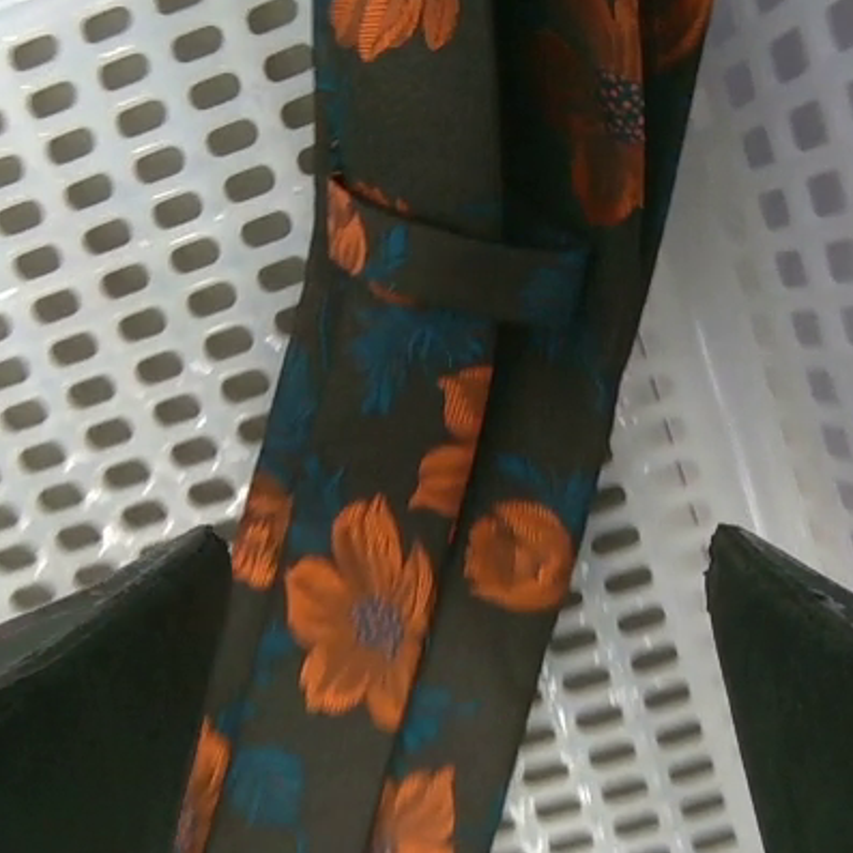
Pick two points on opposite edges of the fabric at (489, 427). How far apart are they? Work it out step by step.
Actual size ~ 6.7 cm
Edges: (275, 395), (606, 445)
Apparent size = sqrt((606 - 275)**2 + (445 - 395)**2) = 335 px
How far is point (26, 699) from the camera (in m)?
0.080
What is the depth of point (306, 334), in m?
0.167
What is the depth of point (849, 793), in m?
0.092
